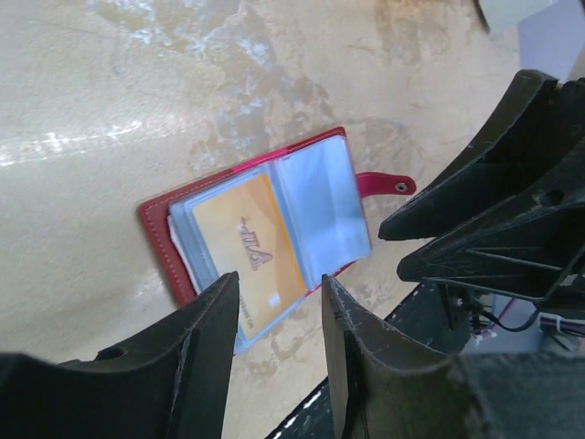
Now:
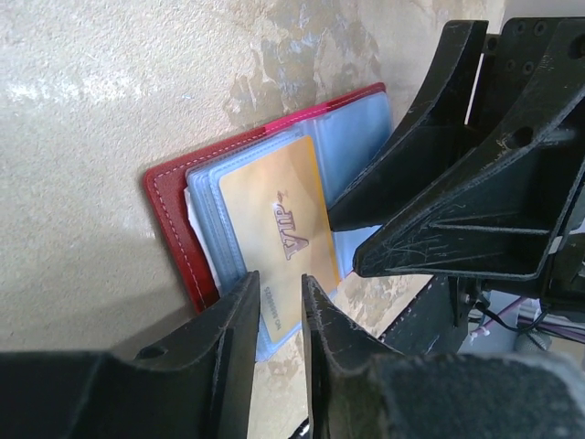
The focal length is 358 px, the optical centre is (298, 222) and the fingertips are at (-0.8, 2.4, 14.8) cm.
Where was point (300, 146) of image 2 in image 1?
[257, 182]
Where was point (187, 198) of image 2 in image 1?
[170, 222]
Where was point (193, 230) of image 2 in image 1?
[175, 247]
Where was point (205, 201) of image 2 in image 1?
[182, 225]
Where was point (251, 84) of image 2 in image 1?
[208, 145]
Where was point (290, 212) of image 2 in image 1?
[253, 232]
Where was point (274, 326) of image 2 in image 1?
[247, 325]
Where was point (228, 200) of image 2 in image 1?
[200, 224]
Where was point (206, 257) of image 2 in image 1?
[186, 268]
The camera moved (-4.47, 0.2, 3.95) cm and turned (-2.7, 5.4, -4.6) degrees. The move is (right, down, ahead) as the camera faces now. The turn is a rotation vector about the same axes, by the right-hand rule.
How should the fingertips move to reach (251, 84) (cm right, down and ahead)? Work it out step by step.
Match in image 1: (208, 145)
Lens distortion: small
Corrected for the turn = (208, 145) rotated by (2.7, -5.4, 4.6) degrees = (177, 116)
Shift in x = 177 - 251 = -74 px
Pixels from centre = 177 - 298 = -121 px
Depth = (focal length * move right - pixels from centre * move ahead) / shift = (358 * (-4.47) - (-121) * 3.95) / (-74) = (-1600.26 - (-477.95)) / (-74) = -1122.31 / (-74) = 15.2 cm
Right of the camera = (x - centre x) * depth / focal length = (251 - 298) * 15.2 / 358 = -2.0 cm
Down from the camera = (y - centre y) * depth / focal length = (84 - 222) * 15.2 / 358 = -5.9 cm
From the fingertips = (right, down, depth) - fingertips = (-2.0, -5.9, 15.2) - (-0.8, 2.4, 14.8) = (-1.2, -8.3, 0.4) cm
Between the fingers? no
